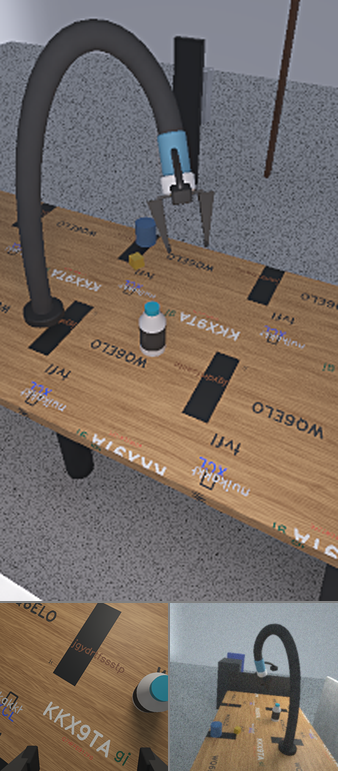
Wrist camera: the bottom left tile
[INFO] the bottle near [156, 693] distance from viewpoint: 198 millimetres
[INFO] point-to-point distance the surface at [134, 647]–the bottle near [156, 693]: 153 millimetres
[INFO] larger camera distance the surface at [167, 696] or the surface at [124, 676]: the surface at [124, 676]
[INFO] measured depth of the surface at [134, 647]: 328 millimetres
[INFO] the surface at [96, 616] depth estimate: 351 millimetres
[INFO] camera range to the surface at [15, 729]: 343 millimetres
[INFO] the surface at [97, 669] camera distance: 334 millimetres
